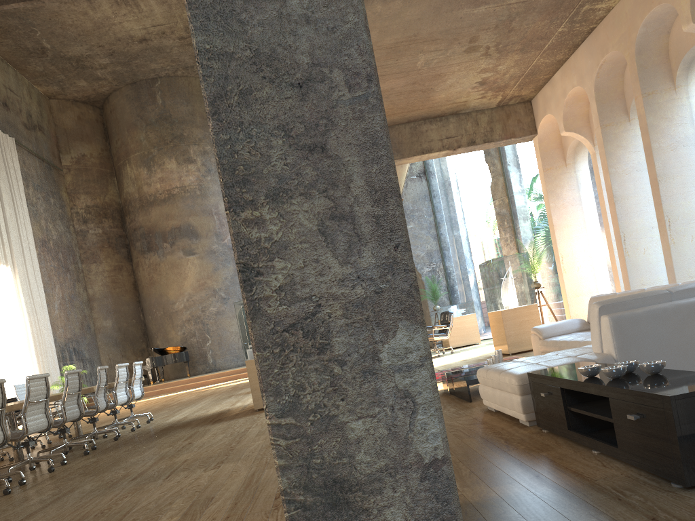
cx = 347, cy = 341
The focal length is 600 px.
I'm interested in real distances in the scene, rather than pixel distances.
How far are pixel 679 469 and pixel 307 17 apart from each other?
204 centimetres

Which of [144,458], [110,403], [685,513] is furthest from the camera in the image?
[110,403]

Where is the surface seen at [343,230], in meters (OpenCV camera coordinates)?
(-0.01, -0.28, 1.51)

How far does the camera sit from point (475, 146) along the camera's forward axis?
30.7 feet

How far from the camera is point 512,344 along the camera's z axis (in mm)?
9328

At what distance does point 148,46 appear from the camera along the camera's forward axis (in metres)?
20.1

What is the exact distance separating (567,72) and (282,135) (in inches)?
310

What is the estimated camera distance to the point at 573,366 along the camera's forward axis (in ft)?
11.9

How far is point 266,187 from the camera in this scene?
1.51 m

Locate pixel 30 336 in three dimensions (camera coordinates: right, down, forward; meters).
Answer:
(-8.99, -0.14, 16.93)

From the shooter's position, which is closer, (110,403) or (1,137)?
(110,403)

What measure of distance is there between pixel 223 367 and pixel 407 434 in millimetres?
21551

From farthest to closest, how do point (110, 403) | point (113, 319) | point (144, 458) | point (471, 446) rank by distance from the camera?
point (113, 319) → point (110, 403) → point (144, 458) → point (471, 446)

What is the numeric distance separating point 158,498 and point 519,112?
8106 millimetres

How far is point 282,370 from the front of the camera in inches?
59.5

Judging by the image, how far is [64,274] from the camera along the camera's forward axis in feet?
67.9

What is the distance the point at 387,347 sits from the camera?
1.52m

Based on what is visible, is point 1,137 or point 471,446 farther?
point 1,137

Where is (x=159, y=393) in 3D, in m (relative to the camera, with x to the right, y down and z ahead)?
(-6.28, 1.74, 19.90)

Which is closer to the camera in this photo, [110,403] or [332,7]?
[332,7]

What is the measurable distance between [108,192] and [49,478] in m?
20.3

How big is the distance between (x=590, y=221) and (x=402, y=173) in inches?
737

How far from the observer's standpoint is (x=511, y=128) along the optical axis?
930cm
